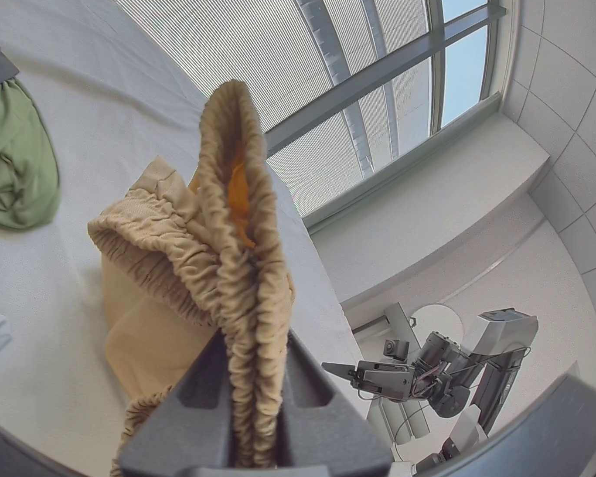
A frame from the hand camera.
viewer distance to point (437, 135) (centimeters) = 198
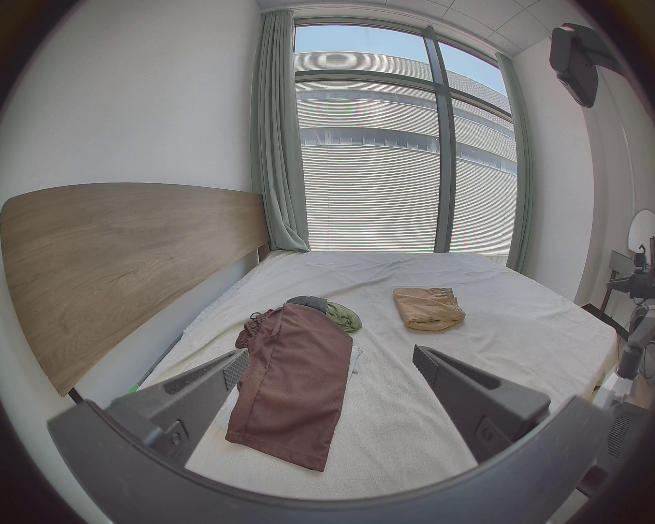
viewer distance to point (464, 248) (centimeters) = 151
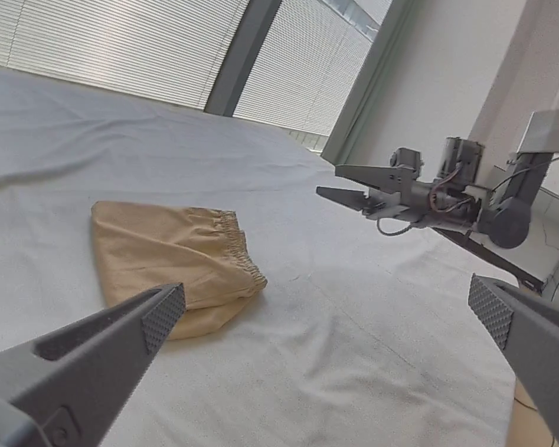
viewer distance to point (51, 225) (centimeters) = 43
